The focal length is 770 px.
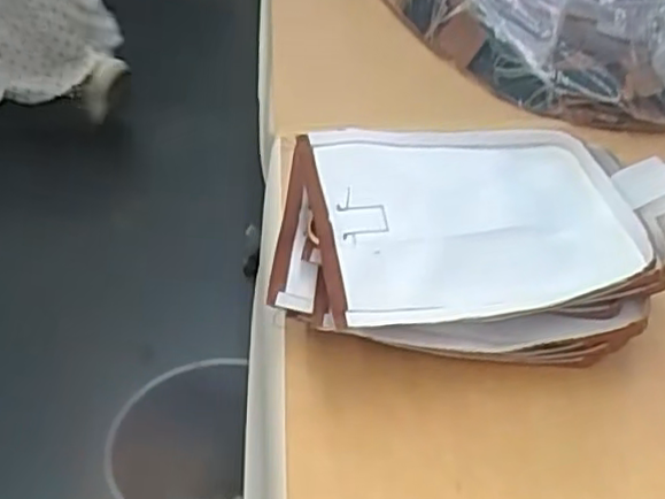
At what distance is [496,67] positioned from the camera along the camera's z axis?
2.069ft

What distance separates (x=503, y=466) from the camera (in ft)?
1.222

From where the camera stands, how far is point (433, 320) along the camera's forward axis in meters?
0.383

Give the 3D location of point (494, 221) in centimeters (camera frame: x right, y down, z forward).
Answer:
(8.7, -1.5, 41.5)

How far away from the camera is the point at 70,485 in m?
2.301

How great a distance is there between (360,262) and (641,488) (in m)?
0.173

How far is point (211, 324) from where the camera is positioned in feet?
6.852

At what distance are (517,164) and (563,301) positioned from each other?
0.100 metres

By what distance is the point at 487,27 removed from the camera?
2.150 ft

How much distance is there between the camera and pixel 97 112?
1.809 metres

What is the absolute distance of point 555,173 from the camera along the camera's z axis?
45.2 centimetres

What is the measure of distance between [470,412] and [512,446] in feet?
0.096

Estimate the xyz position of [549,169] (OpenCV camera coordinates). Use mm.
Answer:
(129, -47, 454)

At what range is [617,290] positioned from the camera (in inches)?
15.58

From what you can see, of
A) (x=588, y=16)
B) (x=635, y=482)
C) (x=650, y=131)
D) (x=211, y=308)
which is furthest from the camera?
(x=211, y=308)

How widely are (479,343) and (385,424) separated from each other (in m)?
0.064

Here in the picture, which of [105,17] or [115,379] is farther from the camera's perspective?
[115,379]

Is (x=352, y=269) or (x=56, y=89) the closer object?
(x=352, y=269)

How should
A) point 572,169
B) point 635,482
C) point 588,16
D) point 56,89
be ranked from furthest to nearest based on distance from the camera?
point 56,89 > point 588,16 > point 572,169 > point 635,482

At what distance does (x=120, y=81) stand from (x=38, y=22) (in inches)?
8.17

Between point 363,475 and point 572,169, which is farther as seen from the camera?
point 572,169

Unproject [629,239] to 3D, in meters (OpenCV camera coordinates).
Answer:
(0.161, -0.005, 0.413)

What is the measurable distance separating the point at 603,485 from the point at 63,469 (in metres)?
2.227
